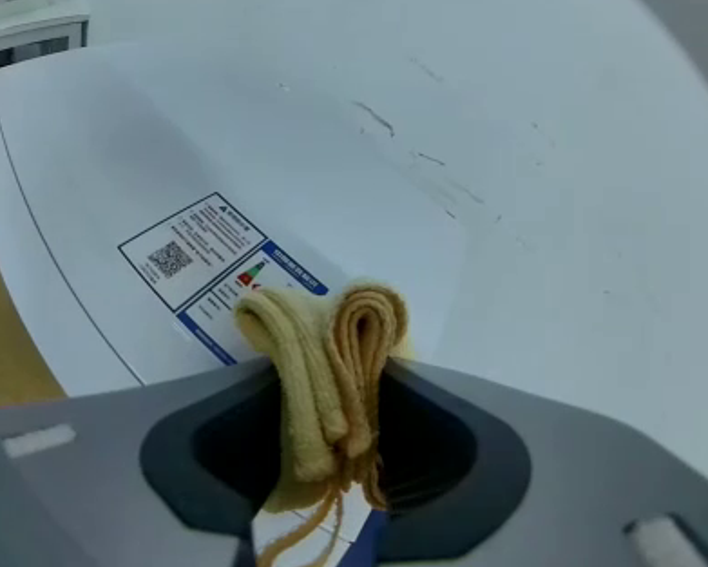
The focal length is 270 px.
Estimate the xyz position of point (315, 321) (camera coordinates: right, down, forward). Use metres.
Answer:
(-0.014, 0.014, 0.102)

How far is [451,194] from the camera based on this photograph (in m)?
0.38

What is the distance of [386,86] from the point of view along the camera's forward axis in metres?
0.32

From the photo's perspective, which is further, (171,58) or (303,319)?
(171,58)

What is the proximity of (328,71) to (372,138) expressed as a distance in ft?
0.41

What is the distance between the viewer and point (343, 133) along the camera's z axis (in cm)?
39.0

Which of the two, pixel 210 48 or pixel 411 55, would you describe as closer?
pixel 411 55

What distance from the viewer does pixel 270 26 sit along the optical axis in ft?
1.02

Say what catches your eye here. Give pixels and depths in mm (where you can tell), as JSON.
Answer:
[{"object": "QR-code sticker", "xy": [205, 261]}, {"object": "folded yellow cloth", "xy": [325, 343], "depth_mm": 101}]

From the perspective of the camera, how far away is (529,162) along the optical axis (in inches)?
12.06

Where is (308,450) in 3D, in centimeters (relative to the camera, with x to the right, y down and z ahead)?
(-1.6, 6.3, 9.7)

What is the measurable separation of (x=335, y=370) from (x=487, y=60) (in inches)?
14.85

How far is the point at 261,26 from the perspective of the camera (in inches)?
12.36

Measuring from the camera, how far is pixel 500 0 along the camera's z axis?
19.4cm

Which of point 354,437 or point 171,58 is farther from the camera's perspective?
point 171,58

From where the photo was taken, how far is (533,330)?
0.46m

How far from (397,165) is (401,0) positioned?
23.5 centimetres

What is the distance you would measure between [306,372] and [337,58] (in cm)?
42.0
